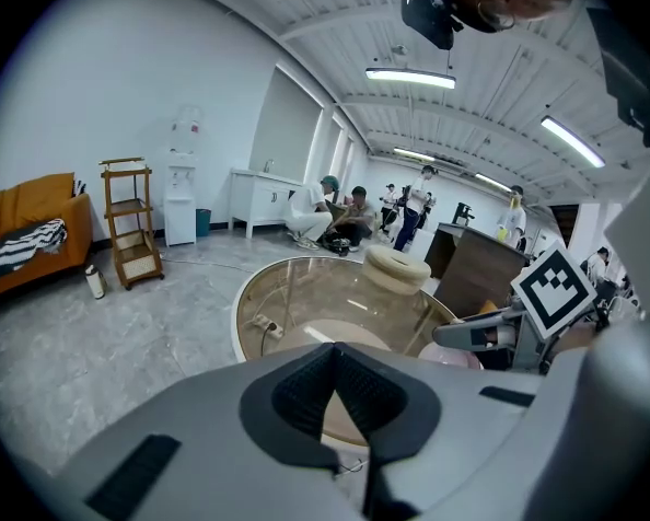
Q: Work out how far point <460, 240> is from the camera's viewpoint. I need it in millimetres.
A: 757 millimetres
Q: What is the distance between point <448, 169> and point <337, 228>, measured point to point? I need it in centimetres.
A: 405.8 centimetres
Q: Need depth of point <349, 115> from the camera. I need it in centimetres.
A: 296.5 centimetres
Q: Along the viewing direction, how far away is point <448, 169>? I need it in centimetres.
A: 369.5 centimetres
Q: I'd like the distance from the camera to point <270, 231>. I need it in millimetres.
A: 2335 millimetres
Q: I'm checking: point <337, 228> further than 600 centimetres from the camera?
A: no
